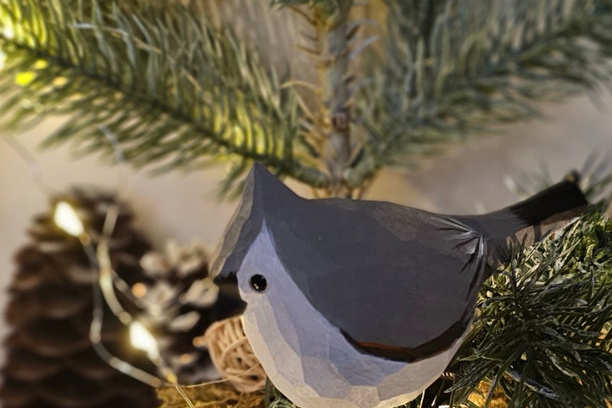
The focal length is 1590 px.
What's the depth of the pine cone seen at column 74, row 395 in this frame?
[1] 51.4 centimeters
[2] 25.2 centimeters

[1]

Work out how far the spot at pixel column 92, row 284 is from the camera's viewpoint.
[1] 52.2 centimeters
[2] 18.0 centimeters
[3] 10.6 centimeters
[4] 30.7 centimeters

[1]

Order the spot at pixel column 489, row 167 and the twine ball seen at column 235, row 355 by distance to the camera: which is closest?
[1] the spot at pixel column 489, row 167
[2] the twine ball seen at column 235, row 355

[2]

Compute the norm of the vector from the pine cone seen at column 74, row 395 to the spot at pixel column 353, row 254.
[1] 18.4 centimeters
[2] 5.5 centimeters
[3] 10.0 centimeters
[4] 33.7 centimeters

[1]

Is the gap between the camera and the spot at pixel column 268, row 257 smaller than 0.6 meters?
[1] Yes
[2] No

[1]

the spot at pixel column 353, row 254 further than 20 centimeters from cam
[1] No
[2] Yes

[2]

